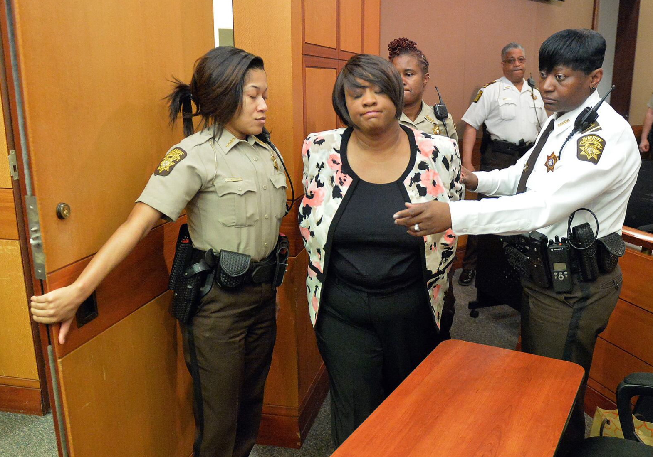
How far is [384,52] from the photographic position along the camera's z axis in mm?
4069

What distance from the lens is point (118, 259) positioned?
124cm

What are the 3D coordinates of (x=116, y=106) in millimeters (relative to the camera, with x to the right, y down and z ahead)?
(-558, -325, 1357)

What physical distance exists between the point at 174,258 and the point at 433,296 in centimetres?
80

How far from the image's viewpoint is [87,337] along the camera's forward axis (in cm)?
130

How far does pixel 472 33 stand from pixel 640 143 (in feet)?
5.89

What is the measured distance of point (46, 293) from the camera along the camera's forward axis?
45.4 inches

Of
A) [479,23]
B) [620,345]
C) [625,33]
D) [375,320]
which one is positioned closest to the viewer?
[375,320]

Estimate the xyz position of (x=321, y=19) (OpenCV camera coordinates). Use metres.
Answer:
(-0.02, -0.88, 2.14)

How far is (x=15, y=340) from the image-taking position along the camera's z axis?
2320 mm

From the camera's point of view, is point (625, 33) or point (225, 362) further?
point (625, 33)

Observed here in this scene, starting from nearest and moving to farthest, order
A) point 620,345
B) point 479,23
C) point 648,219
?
point 620,345 → point 648,219 → point 479,23

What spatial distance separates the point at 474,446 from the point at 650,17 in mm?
6246

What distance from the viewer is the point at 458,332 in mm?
3255

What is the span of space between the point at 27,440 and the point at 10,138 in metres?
1.30

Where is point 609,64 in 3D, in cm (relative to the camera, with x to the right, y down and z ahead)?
(334, -194, 606)

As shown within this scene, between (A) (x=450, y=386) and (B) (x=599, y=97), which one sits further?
(B) (x=599, y=97)

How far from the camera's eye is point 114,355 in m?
1.43

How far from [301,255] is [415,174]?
0.78 meters

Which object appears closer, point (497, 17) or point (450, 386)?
point (450, 386)

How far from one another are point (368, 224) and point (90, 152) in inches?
30.1

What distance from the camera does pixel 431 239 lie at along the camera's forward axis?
155 centimetres

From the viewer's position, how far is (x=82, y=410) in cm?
130
